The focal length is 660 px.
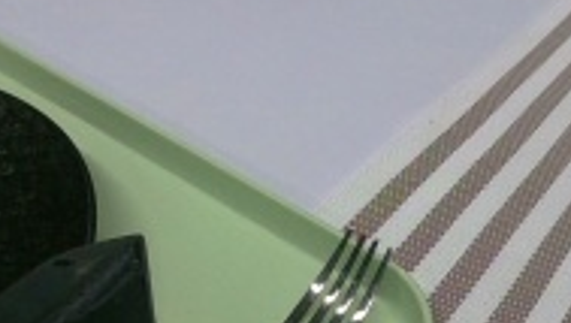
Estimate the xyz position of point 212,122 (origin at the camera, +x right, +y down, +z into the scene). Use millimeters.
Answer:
(-31, -17, 311)

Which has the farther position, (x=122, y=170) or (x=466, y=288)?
(x=122, y=170)

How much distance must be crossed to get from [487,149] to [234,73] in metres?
0.130

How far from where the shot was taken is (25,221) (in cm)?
23.6

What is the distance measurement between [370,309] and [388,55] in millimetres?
168

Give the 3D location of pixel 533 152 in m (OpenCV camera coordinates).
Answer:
(0.114, -0.005, 0.290)

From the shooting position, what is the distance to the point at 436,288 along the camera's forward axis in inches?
9.23

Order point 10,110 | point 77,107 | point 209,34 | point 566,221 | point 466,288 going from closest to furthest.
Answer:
point 466,288, point 566,221, point 10,110, point 77,107, point 209,34

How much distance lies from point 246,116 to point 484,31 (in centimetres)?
15.1

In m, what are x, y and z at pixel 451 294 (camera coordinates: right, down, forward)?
(0.061, 0.049, 0.232)

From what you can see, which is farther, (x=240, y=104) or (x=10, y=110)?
(x=240, y=104)

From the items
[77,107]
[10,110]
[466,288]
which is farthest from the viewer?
[77,107]

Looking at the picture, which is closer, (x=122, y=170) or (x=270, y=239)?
(x=270, y=239)

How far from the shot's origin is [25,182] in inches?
9.84

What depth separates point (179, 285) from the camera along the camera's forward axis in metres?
0.238

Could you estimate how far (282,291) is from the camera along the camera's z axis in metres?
0.234

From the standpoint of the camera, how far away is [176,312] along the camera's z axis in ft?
0.753

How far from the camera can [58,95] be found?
1.028ft

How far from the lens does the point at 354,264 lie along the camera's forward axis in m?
0.229

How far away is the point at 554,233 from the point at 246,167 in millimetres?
132

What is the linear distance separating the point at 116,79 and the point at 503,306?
211mm

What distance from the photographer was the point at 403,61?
1.137 ft

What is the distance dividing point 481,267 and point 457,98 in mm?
109
